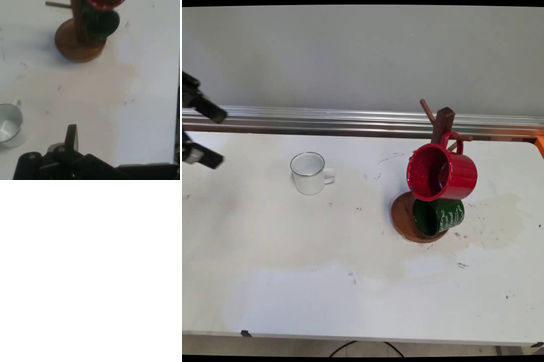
how far away is the mug at 2,124 from the camera in this shot
[centimetres]
Answer:
56.1 cm.
distance from the mug at 2,124 to the spot at 76,28, in centimetres?
Answer:
30.4 cm.
I'd like to know the distance between the spot at 146,36 and the spot at 85,53. [centimetres]
Answer:
18.9 cm.
Which is at less depth: the spot at 164,137 or the spot at 146,36?
Answer:
The spot at 164,137.
depth from camera for the spot at 85,53
[centimetres]
Answer:
62.6 cm.
